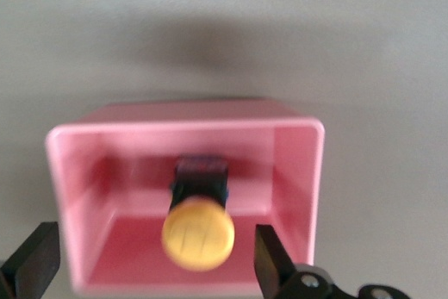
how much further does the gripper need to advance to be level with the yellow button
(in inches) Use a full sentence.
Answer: The remaining forward travel before the fingers are even with the yellow button is 0.5 inches.
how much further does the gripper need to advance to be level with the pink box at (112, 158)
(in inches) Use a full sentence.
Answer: The remaining forward travel before the fingers are even with the pink box is 3.7 inches.
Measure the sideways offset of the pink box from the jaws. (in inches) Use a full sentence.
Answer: Relative to the jaws, the side-to-side position of the pink box is 1.6 inches to the left.
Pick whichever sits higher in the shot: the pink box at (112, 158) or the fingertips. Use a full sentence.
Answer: In the shot, the pink box at (112, 158) appears higher than the fingertips.
